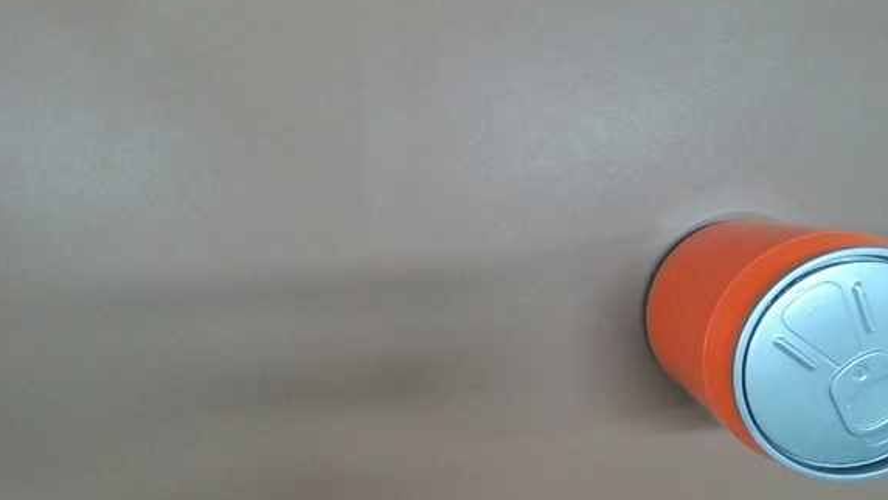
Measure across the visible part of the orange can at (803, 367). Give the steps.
Real size ≈ 16.9 cm
Endpoints: (790, 468), (823, 230)
Size in pixels = √((823 - 790)² + (468 - 230)²) = 240 px
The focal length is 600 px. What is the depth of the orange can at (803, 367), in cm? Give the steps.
Distance from the camera = focal length · real size / size in pixels = 600 · 16.9 / 240 = 42.2 cm
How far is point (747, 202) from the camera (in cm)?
58.2
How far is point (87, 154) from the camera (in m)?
0.59
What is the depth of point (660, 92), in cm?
56.4
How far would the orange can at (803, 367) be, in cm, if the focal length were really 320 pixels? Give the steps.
Distance from the camera = focal length · real size / size in pixels = 320 · 16.9 / 240 = 22.5 cm
